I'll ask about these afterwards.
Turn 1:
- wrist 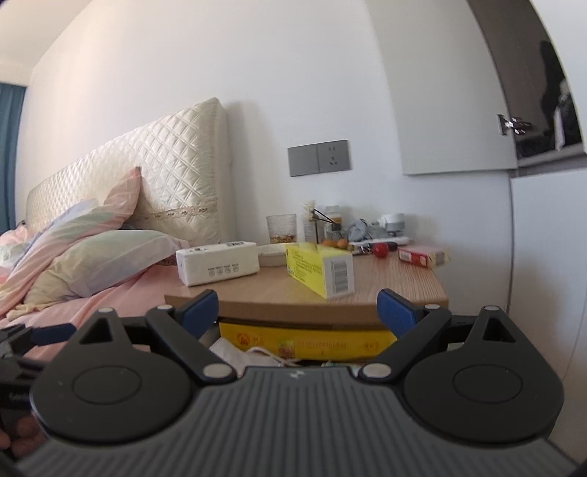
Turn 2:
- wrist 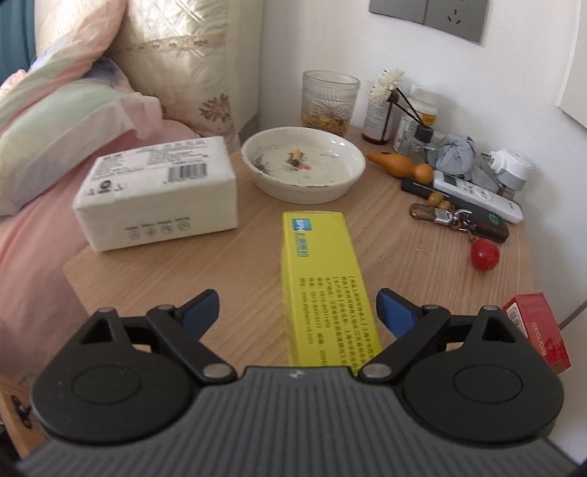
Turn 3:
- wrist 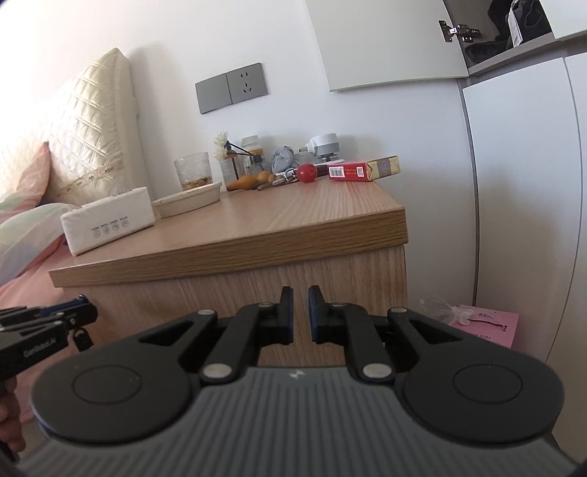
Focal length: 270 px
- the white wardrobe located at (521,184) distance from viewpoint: 38.4 centimetres.
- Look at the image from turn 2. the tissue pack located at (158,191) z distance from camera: 18.0 centimetres.
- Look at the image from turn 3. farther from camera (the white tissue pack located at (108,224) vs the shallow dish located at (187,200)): The shallow dish.
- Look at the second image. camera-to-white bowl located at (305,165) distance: 30.8 centimetres.
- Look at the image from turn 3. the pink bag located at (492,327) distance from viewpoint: 42.2 centimetres.
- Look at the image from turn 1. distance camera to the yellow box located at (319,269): 32.3 centimetres.
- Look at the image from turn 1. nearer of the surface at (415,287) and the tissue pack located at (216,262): The surface at (415,287).
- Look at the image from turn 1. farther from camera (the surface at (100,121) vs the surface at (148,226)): The surface at (100,121).
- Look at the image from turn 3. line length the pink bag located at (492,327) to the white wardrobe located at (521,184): 28.8 centimetres.
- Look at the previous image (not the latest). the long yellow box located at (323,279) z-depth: 14.3 centimetres.
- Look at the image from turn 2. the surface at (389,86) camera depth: 28.7 centimetres.
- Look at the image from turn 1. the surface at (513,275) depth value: 59.8 centimetres.
